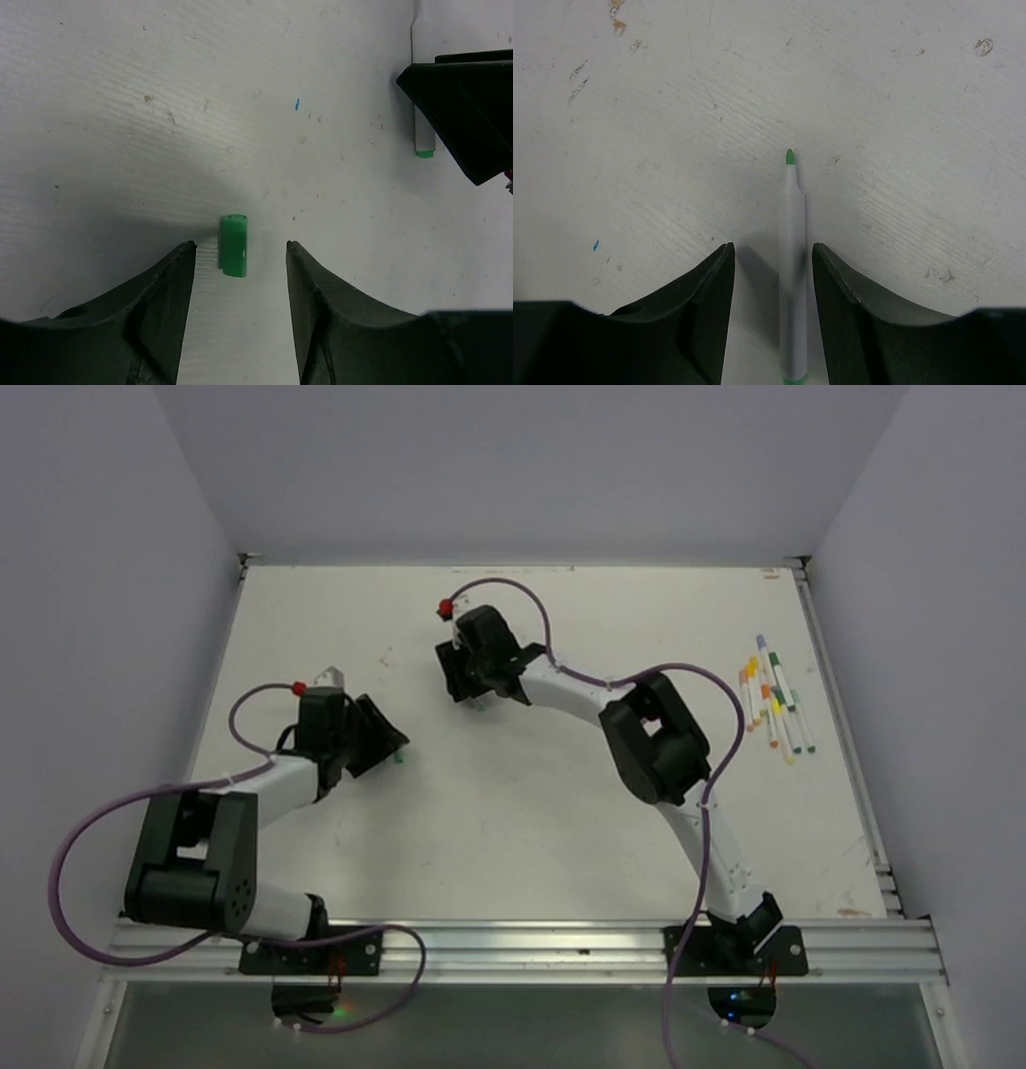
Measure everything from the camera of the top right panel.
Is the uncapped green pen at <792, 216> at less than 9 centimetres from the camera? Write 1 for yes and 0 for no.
0
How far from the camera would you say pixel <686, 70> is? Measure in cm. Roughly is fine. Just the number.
16
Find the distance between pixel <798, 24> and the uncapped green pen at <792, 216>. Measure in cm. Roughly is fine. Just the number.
9
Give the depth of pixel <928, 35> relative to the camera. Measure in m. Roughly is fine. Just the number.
0.14
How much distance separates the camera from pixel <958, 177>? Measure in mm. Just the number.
142
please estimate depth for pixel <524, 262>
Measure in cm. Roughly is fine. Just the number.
18
